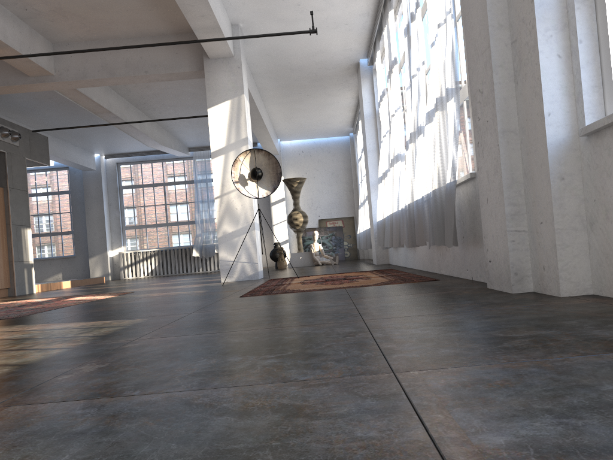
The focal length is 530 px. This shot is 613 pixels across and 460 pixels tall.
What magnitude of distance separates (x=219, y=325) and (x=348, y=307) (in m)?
0.78

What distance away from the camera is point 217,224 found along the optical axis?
8.18 metres

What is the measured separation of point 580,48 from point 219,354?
7.71 ft

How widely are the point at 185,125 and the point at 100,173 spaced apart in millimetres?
4457

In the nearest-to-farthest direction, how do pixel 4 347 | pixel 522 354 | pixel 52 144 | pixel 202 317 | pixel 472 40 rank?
pixel 522 354 < pixel 4 347 < pixel 202 317 < pixel 472 40 < pixel 52 144

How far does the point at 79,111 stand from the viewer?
39.5 feet

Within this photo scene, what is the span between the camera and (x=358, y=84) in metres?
10.9

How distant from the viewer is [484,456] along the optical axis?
844 mm

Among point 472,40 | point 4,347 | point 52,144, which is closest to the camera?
point 4,347

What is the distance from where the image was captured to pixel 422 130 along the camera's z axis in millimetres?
5584

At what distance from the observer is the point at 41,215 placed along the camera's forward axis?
16988mm

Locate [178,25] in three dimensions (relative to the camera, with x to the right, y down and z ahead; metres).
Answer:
(-2.31, -3.30, 8.09)

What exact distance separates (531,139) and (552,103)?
0.25 meters

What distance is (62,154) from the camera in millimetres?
14473

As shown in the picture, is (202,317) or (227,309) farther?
(227,309)

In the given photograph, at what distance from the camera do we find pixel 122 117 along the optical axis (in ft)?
36.7

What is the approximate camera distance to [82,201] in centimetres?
1704

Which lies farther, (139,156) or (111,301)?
(139,156)

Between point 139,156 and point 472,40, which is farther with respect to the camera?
point 139,156

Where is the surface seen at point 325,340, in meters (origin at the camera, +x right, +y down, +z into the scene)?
(-0.01, 0.39, 2.07)

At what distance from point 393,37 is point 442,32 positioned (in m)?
3.00

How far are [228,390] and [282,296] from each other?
120 inches

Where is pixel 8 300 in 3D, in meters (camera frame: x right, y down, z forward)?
(-4.83, 0.89, 7.99)
